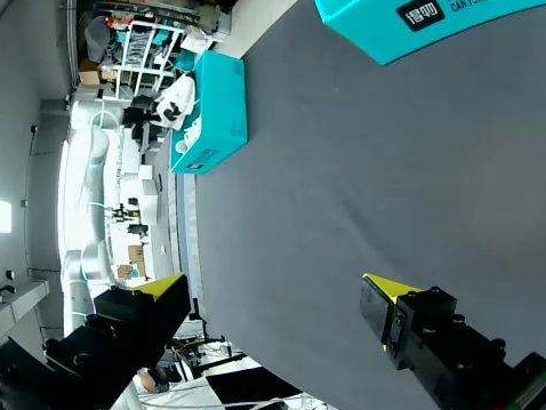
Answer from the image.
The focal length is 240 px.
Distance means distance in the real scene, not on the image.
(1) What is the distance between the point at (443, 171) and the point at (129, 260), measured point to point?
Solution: 190.1 in
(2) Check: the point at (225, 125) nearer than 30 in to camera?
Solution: yep
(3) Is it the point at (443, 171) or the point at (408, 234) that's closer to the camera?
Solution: the point at (443, 171)
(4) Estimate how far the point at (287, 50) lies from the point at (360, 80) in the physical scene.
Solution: 9.9 in
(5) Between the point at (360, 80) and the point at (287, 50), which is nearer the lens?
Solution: the point at (360, 80)
